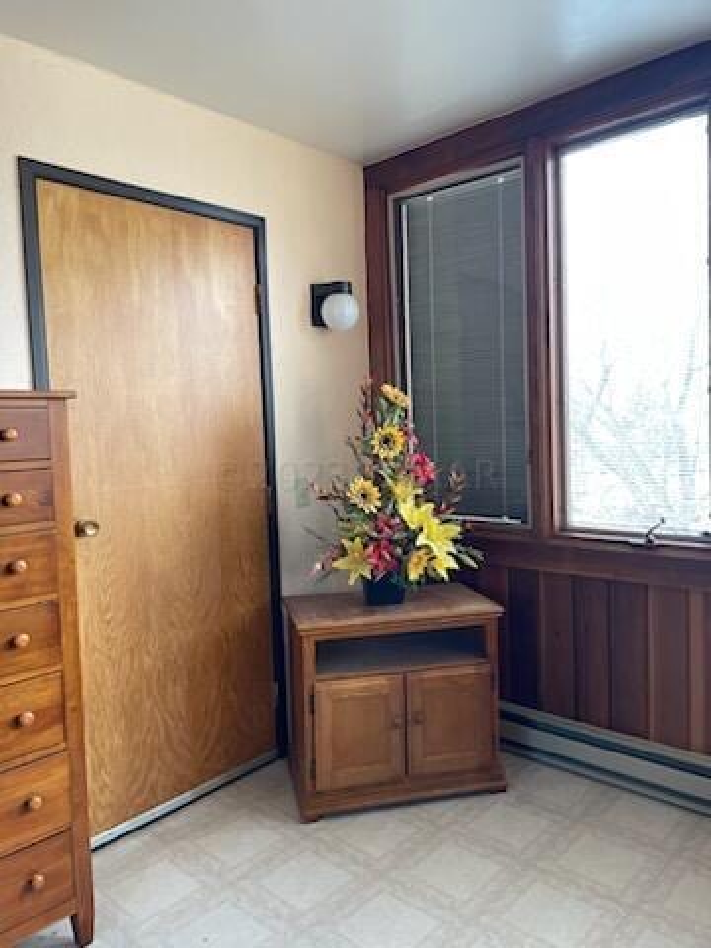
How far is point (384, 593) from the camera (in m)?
2.469
